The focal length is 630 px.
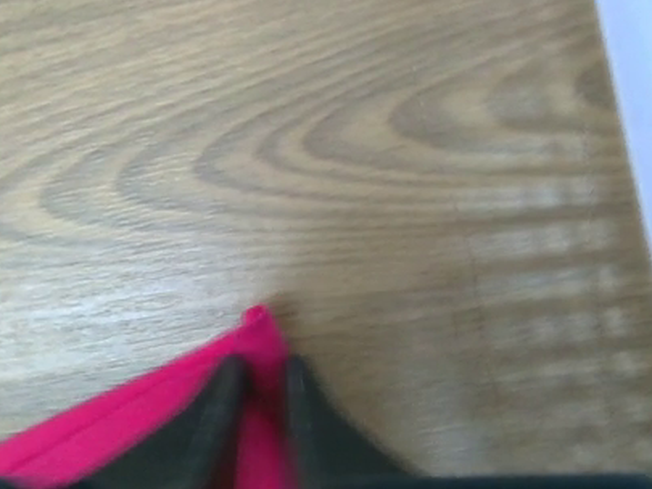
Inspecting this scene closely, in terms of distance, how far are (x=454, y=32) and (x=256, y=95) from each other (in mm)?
47

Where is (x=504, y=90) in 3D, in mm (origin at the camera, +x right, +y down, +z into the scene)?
(40, -34, 147)

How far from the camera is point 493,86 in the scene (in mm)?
147

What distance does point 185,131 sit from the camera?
0.151 metres

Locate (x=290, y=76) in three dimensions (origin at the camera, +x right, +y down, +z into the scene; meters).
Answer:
(-0.008, -0.039, 0.149)

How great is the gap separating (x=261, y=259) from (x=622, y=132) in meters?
0.087

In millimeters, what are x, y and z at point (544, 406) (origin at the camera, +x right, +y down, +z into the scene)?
(51, 38, 149)

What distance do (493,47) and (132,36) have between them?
84 millimetres

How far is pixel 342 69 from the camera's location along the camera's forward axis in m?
0.149

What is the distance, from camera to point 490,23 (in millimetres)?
147

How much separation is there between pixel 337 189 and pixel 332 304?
0.027 meters

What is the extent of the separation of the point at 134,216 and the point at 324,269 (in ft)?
0.157

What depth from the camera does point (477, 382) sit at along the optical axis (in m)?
0.150

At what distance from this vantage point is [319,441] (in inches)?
3.56

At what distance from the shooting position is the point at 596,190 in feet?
0.483

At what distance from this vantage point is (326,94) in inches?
5.87

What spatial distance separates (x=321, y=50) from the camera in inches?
5.87
